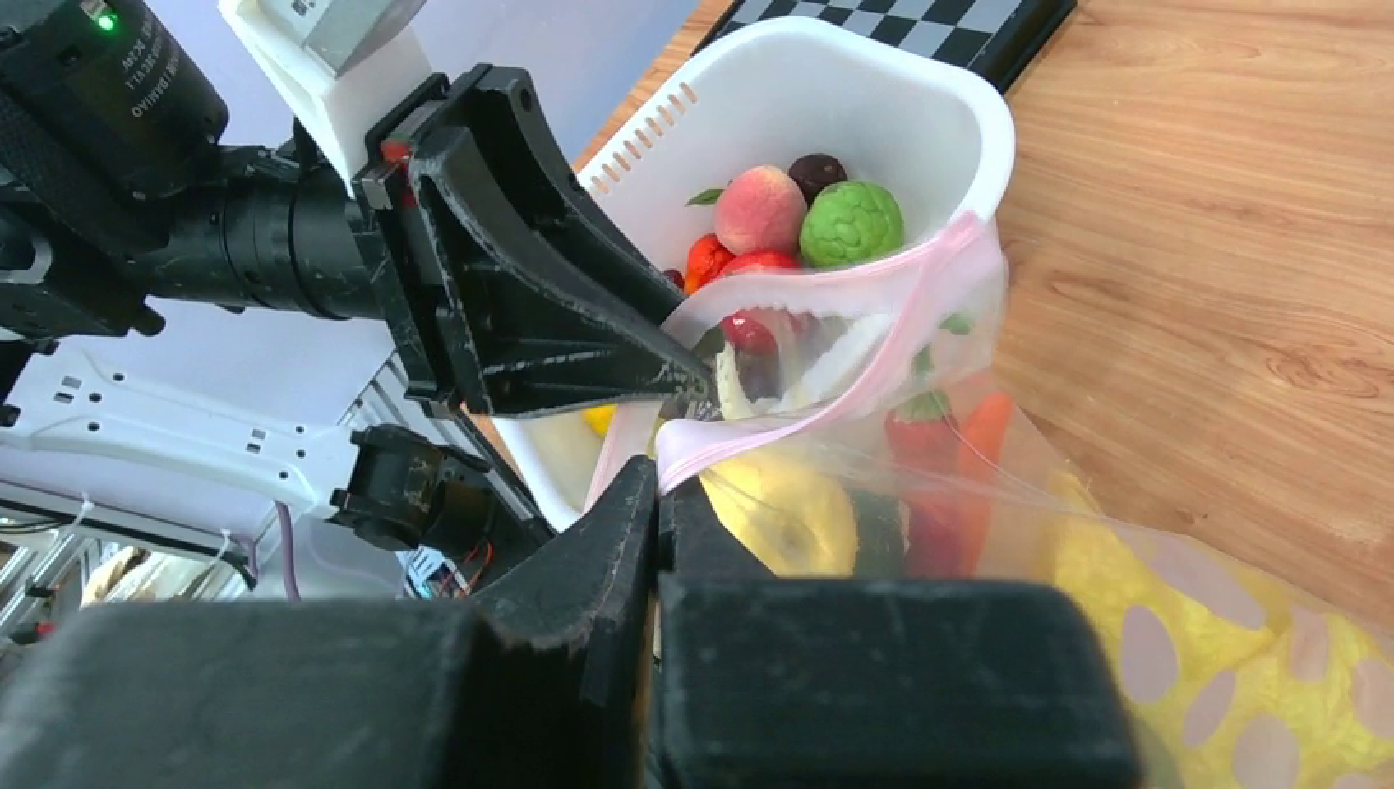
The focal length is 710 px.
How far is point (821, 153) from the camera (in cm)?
55.9
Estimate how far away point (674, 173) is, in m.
0.545
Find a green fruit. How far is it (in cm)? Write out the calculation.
Position in the image: (853, 222)
Edges: (800, 233), (900, 211)
Apparent span = √((900 - 800)² + (233 - 211)²) = 102 px
Actual span ≈ 7.0 cm
Distance from the camera = focal length × actual span / apparent span = 710 × 7.0 / 102 = 48.7 cm
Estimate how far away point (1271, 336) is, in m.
0.383
